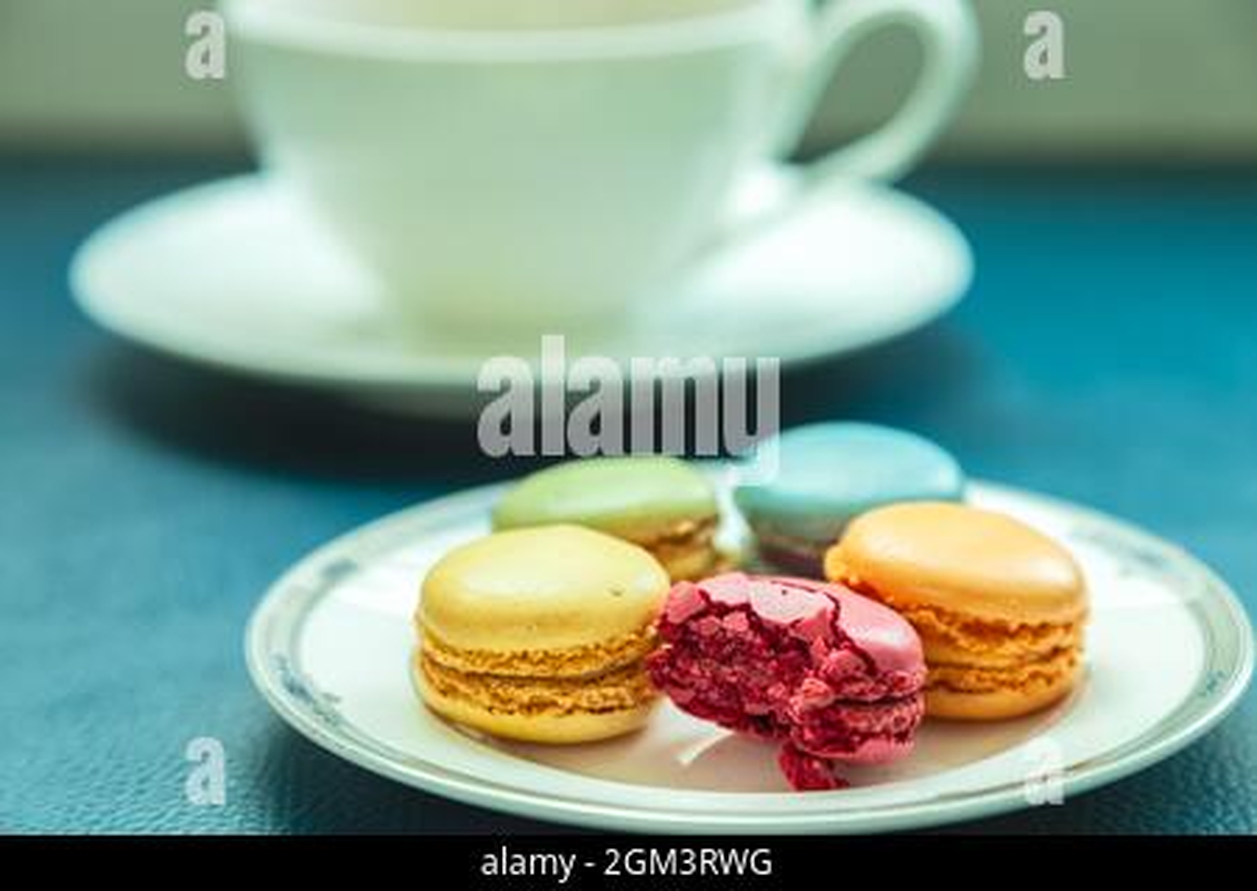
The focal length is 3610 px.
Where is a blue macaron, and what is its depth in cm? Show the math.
Position in the image: (836, 487)
Edges: (744, 515), (945, 451)
Apparent size = √((945 − 744)² + (515 − 451)²) = 211 px
Actual size ≈ 3.9 cm
Distance from the camera = focal length × actual size / apparent size = 3610 × 3.9 / 211 = 66.7 cm
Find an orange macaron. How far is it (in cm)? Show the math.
Position in the image: (973, 604)
Edges: (858, 518), (1076, 682)
Apparent size = √((1076 − 858)² + (682 − 518)²) = 273 px
Actual size ≈ 4.6 cm
Distance from the camera = focal length × actual size / apparent size = 3610 × 4.6 / 273 = 60.8 cm
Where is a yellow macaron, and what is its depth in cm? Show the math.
Position in the image: (540, 635)
Edges: (417, 652), (652, 621)
Apparent size = √((652 − 417)² + (652 − 621)²) = 237 px
Actual size ≈ 3.9 cm
Distance from the camera = focal length × actual size / apparent size = 3610 × 3.9 / 237 = 59.4 cm
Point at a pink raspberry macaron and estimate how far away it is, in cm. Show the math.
Position in the image: (794, 671)
Edges: (660, 621), (920, 716)
Apparent size = √((920 − 660)² + (716 − 621)²) = 277 px
Actual size ≈ 4.5 cm
Distance from the camera = focal length × actual size / apparent size = 3610 × 4.5 / 277 = 58.6 cm
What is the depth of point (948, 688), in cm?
60.6
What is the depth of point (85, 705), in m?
0.641
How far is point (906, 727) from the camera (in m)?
0.586
